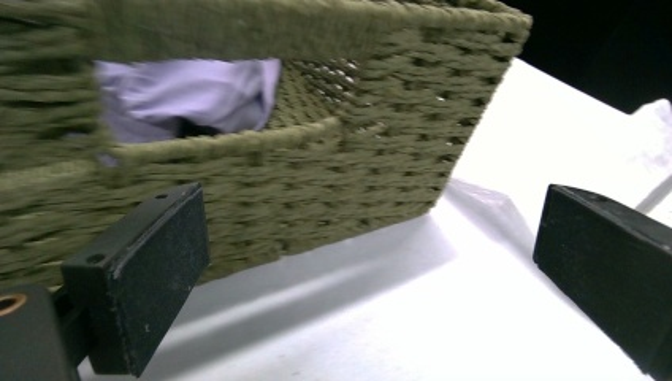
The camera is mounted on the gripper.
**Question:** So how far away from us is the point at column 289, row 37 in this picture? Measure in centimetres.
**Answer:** 10.0 centimetres.

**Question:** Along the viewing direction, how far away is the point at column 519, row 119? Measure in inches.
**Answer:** 15.3 inches.

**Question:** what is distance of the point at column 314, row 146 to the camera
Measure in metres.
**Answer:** 0.139 metres.

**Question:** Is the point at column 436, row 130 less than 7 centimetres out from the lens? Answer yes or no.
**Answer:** No.

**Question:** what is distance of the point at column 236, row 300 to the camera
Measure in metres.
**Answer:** 0.154 metres.

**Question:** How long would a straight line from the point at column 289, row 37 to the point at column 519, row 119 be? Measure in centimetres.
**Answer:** 36.5 centimetres.

